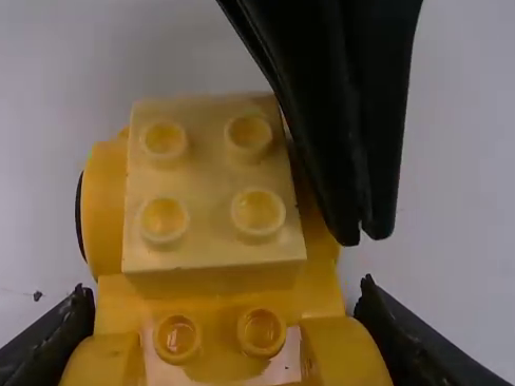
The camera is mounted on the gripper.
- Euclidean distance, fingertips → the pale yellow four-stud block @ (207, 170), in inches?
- 1.4 in
